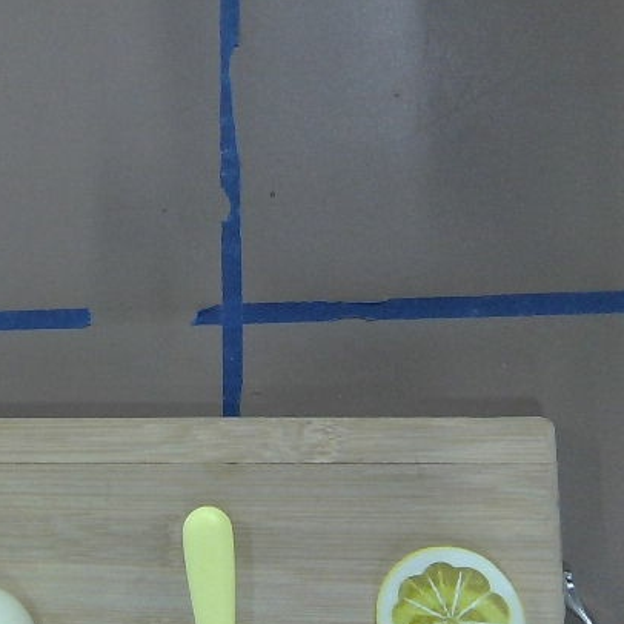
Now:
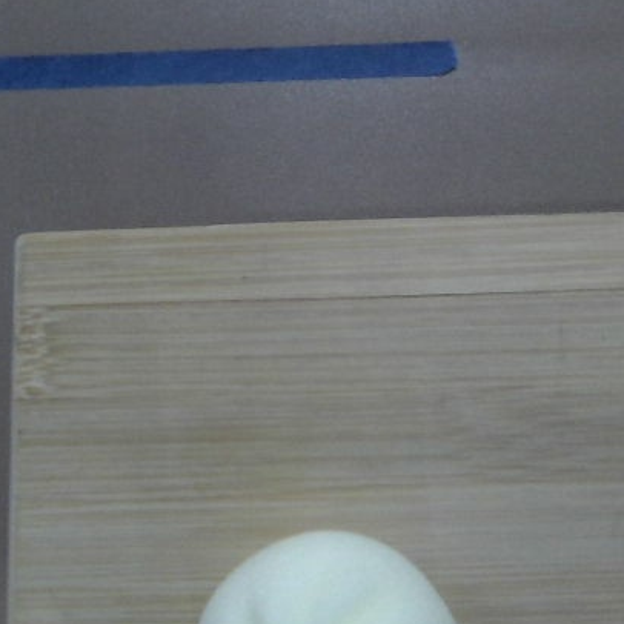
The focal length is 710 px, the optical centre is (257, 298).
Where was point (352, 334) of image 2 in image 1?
[7, 481]
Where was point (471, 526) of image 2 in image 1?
[57, 584]
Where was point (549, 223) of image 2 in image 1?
[108, 425]
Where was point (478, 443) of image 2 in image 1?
[64, 542]
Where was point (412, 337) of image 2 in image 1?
[36, 484]
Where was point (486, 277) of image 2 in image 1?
[74, 453]
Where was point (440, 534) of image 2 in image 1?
[42, 587]
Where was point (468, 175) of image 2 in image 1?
[89, 387]
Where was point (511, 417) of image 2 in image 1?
[80, 529]
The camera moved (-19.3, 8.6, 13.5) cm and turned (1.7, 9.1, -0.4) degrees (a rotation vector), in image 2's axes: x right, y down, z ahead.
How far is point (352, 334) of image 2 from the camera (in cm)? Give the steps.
Match in image 1: (7, 481)
Lens distortion: small
With the camera's turn undone = (7, 481) rotated by (-1.7, -9.1, 0.4) degrees = (-133, 516)
Shift in x = -133 - 352 = -485 px
Pixels from centre = -133 - 257 = -390 px
Depth = (focal length * move right - pixels from centre * move ahead) / shift = (710 * (-19.3) - (-390) * 13.5) / (-485) = (-13703 - (-5265)) / (-485) = -8438 / (-485) = 17.4 cm
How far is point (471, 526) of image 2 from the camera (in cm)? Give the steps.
Match in image 1: (57, 584)
Lens distortion: small
With the camera's turn undone = (57, 584) rotated by (-1.7, -9.1, 0.4) degrees = (-77, 625)
Shift in x = -77 - 471 = -548 px
Pixels from centre = -77 - 257 = -334 px
Depth = (focal length * move right - pixels from centre * move ahead) / shift = (710 * (-19.3) - (-334) * 13.5) / (-548) = (-13703 - (-4509)) / (-548) = -9194 / (-548) = 16.8 cm
